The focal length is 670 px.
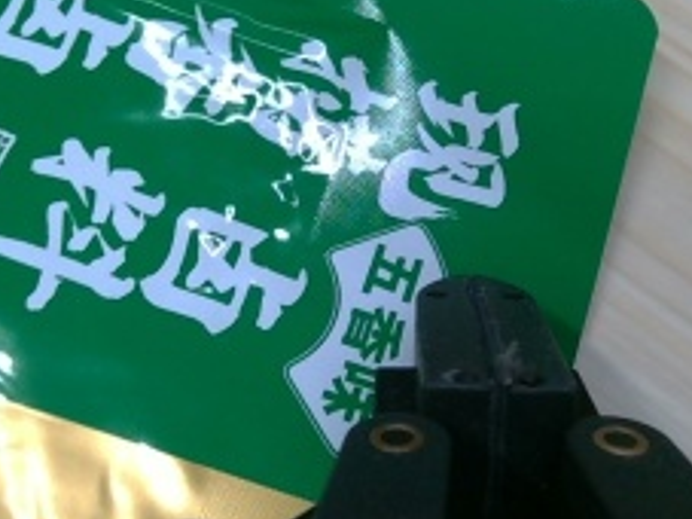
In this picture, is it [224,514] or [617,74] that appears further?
[617,74]

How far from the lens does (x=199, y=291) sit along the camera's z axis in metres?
0.13

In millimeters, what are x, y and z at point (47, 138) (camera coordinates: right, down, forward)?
(-60, -24, 140)

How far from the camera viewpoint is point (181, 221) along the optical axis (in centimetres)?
13.1

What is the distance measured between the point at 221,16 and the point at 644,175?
9.3 centimetres

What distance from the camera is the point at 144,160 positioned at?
136 mm

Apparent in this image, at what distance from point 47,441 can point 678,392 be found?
0.366 ft

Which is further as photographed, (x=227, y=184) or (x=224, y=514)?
(x=227, y=184)

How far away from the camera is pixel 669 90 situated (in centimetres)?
13.1

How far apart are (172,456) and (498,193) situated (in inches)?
3.02

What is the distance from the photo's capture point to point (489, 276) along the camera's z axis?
0.10 meters

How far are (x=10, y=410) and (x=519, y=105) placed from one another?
112mm

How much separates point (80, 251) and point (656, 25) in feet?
0.41

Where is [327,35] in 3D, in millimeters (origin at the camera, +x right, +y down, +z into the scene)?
(-3, -46, 138)

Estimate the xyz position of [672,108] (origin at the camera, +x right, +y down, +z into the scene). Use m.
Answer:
(0.066, -0.031, 0.129)

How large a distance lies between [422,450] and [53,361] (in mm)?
85

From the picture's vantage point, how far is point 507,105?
0.13 m

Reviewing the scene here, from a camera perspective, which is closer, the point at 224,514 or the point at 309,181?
the point at 224,514

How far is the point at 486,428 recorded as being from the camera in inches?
2.87

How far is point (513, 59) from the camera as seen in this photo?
0.444ft

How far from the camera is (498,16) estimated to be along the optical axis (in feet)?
0.46
